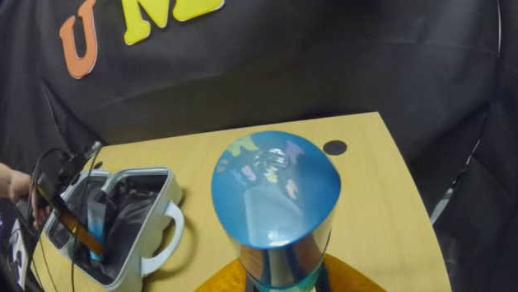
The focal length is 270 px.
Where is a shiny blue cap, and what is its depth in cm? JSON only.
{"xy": [275, 190], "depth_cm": 7.1}
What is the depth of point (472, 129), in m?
0.789
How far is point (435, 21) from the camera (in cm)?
56.4
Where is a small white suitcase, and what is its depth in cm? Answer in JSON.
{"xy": [145, 251], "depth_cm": 42.0}
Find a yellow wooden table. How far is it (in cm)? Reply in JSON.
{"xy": [392, 229], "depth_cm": 42.5}
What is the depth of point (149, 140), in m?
0.881
